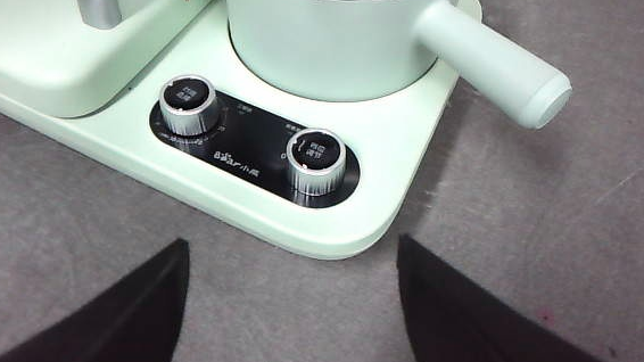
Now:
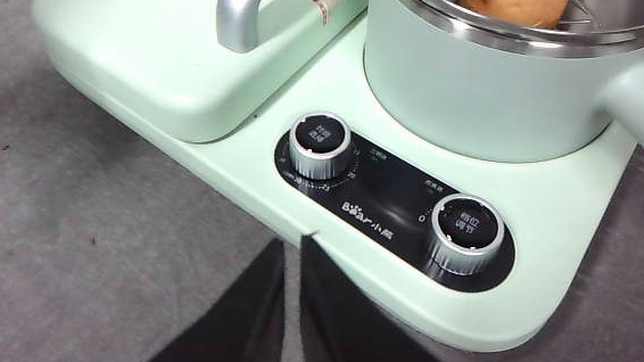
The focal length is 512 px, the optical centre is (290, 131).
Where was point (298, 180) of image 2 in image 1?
[173, 139]
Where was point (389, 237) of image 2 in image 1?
[256, 175]
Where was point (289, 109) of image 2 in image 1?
[161, 78]
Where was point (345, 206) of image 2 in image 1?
[216, 155]
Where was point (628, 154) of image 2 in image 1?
[451, 83]
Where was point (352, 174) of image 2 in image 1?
[221, 128]
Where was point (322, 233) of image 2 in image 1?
[198, 181]
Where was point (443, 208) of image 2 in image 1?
[295, 142]
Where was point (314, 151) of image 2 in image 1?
[182, 109]
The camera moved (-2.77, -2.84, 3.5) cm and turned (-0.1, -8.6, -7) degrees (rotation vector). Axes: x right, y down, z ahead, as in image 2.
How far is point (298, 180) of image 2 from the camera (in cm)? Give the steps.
Match in image 1: (173, 139)
Lens distortion: small
Without the rotation = (173, 139) rotated by (0.1, 8.6, 7) degrees = (252, 129)
Shift in y = 129 - 180 = -51 px
Pixels from centre = 129 - 131 = -2 px
Depth = (focal length * move down - pixels from centre * move ahead) / shift = (512 * (-2.84) - (-2) * 3.5) / (-51) = (-1454.08 - (-7)) / (-51) = -1447.08 / (-51) = 28.4 cm
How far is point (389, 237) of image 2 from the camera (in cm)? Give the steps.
Match in image 1: (256, 175)
Lens distortion: small
Without the rotation = (256, 175) rotated by (0.1, 8.6, 7) degrees = (328, 174)
Shift in y = 174 - 237 = -63 px
Pixels from centre = 174 - 131 = 43 px
Depth = (focal length * move down - pixels from centre * move ahead) / shift = (512 * (-2.84) - 43 * 3.5) / (-63) = (-1454.08 - 150.5) / (-63) = -1604.58 / (-63) = 25.5 cm
